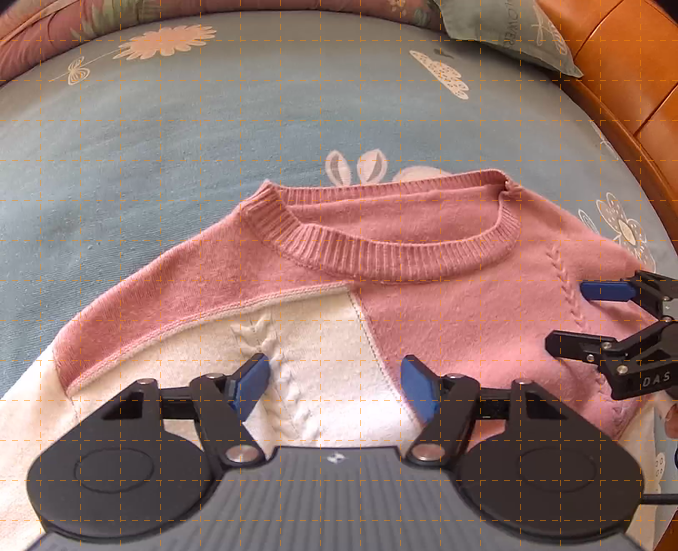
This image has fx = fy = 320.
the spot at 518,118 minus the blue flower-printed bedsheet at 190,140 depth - 14.3 centimeters.
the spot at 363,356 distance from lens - 16.3 centimeters.
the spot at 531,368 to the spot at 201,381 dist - 19.0 centimeters.
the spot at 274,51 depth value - 30.3 centimeters.
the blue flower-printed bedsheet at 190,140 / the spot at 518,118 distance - 42.7 centimeters.
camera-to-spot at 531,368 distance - 17.3 centimeters.
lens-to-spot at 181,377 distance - 13.8 centimeters.
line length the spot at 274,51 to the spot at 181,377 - 37.1 centimeters.
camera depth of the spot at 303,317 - 16.5 centimeters.
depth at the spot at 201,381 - 9.5 centimeters.
